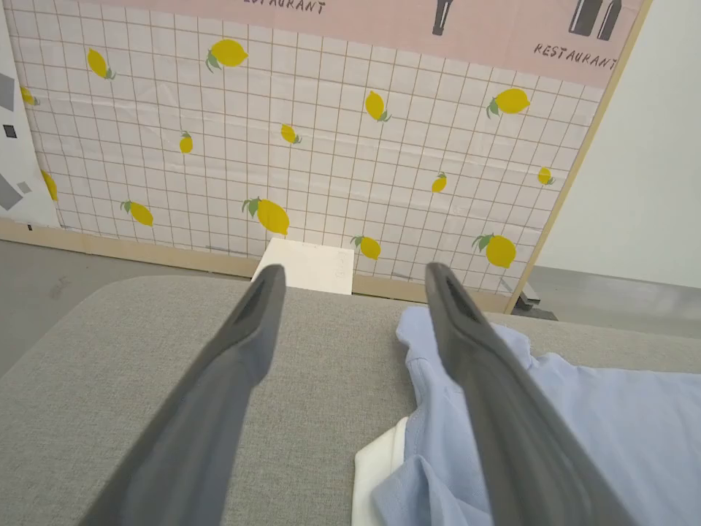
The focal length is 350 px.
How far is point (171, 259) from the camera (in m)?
0.982
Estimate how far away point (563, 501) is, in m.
0.051
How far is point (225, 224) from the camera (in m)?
0.919
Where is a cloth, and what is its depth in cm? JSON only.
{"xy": [380, 457], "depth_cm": 25.1}
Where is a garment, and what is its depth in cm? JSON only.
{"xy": [695, 439], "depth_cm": 29.7}
